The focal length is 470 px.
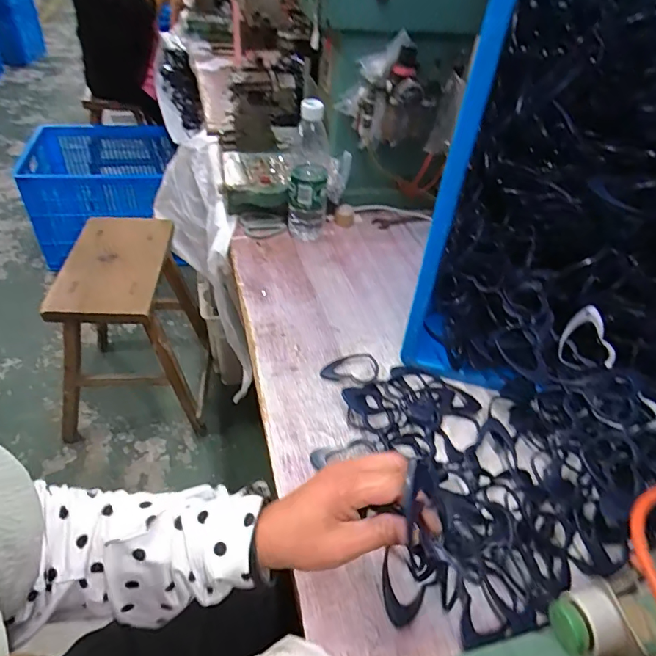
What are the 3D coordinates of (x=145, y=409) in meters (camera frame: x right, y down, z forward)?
(-0.566, 0.254, 1.473)

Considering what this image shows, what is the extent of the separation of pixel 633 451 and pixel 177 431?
1.19 metres

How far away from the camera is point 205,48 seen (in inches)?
66.98

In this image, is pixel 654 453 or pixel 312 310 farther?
pixel 312 310

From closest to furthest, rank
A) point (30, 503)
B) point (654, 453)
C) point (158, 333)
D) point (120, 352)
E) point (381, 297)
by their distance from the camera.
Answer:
point (30, 503), point (654, 453), point (381, 297), point (158, 333), point (120, 352)

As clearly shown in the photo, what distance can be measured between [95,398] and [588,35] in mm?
1480

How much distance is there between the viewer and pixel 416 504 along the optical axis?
0.968 ft

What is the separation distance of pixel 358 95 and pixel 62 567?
2.482 feet

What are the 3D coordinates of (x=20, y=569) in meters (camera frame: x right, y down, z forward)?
(-0.191, 0.150, 0.295)

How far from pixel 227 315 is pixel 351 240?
322 millimetres

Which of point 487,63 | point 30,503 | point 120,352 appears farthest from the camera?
point 120,352

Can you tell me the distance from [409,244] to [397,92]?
0.25 meters

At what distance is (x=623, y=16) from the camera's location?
49.7 centimetres

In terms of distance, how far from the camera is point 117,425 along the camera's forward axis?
1.38 meters

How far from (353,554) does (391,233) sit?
0.69m

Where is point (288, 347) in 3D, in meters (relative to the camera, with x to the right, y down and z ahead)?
(-0.055, 0.027, 0.649)

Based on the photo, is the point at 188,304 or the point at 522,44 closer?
the point at 522,44

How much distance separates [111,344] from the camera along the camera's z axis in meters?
1.60

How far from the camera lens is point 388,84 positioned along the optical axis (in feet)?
2.56

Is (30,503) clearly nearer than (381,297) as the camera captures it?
Yes

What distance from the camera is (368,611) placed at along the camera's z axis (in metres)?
0.42

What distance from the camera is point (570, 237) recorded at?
1.797ft

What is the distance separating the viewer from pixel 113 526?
33.5 centimetres
